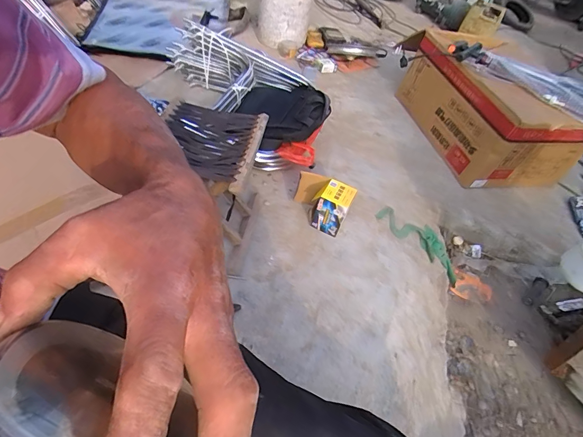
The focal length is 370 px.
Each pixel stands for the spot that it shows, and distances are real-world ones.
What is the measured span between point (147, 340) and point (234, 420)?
50 millimetres

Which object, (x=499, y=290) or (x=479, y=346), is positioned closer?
(x=479, y=346)

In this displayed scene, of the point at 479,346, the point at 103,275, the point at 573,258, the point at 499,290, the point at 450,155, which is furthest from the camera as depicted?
the point at 450,155

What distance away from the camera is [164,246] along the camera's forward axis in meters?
0.185

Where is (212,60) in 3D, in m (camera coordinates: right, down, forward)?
(-0.329, -0.663, 1.560)

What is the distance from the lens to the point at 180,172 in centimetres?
24.4

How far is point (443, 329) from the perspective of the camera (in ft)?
3.470

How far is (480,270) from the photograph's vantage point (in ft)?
4.580

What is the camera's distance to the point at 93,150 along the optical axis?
31.5 centimetres

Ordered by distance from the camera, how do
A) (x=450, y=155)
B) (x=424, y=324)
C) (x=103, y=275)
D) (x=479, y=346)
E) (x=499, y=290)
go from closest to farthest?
(x=103, y=275)
(x=424, y=324)
(x=479, y=346)
(x=499, y=290)
(x=450, y=155)

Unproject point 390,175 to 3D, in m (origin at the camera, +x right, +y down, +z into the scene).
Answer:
(0.370, -0.159, 1.391)

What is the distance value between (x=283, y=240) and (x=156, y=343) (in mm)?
935

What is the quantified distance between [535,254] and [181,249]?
156.5 cm

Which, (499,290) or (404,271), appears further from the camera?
(499,290)

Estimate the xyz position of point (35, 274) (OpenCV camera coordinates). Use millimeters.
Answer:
(-117, 25, 170)

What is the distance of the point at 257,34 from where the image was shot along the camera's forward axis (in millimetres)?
2287

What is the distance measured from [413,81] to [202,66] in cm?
99.0

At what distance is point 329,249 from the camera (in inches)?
42.26

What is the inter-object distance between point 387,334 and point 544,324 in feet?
2.320

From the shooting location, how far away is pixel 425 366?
0.895m

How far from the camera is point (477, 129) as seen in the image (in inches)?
56.74

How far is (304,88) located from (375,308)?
855 mm

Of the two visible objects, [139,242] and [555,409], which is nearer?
[139,242]
